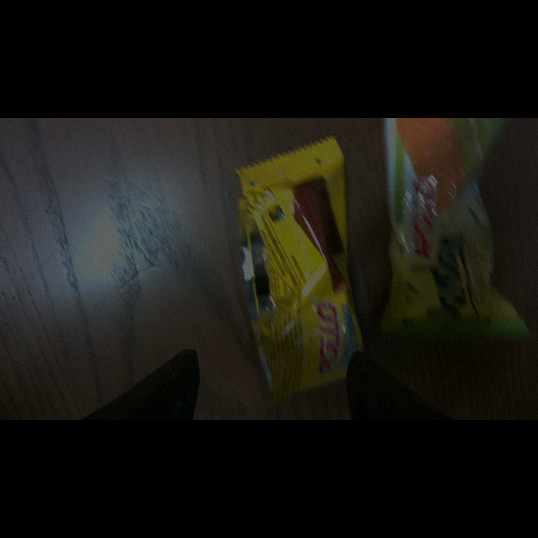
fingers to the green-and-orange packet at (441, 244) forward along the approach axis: 0.037 meters.
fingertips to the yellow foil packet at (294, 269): 0.040 meters.
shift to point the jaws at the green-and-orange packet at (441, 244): Right by 0.073 meters; up by 0.031 meters.
